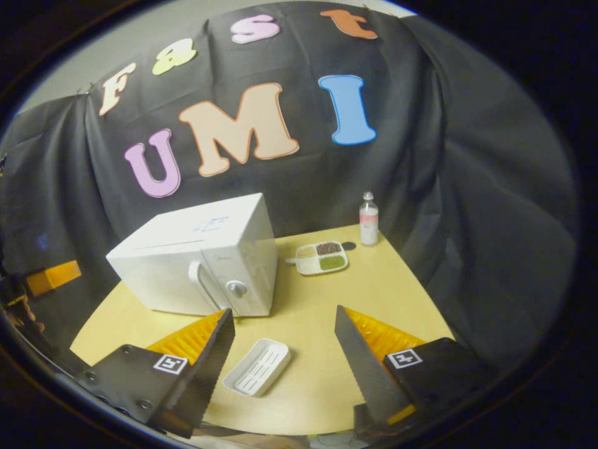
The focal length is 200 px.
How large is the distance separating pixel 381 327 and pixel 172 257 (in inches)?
15.40

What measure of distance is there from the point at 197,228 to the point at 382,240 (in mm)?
570

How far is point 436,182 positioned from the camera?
2.277 ft

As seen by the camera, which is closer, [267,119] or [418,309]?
[418,309]

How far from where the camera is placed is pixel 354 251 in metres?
0.618

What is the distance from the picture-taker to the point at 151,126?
51.4cm

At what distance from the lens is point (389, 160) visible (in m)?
0.640

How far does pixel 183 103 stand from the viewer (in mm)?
492

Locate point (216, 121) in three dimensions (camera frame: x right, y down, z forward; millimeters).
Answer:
(-266, -395, 543)

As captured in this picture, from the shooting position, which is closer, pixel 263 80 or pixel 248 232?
pixel 248 232

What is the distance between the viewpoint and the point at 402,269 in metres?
0.490

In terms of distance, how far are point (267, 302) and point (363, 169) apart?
0.578 meters

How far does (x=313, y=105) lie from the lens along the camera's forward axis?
21.46 inches

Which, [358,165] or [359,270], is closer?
[359,270]

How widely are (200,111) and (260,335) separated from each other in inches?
30.69

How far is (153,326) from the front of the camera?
38.8cm

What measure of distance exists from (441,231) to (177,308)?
41.94 inches

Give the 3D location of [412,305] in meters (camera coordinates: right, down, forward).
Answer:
(0.265, 0.204, 0.368)

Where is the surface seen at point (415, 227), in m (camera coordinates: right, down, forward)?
(0.533, 0.013, 0.795)

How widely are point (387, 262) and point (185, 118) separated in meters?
0.854

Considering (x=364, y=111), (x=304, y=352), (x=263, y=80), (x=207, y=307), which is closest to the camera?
(x=304, y=352)

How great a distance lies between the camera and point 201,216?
0.480m

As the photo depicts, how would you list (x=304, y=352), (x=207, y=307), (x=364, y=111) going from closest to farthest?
(x=304, y=352) → (x=207, y=307) → (x=364, y=111)
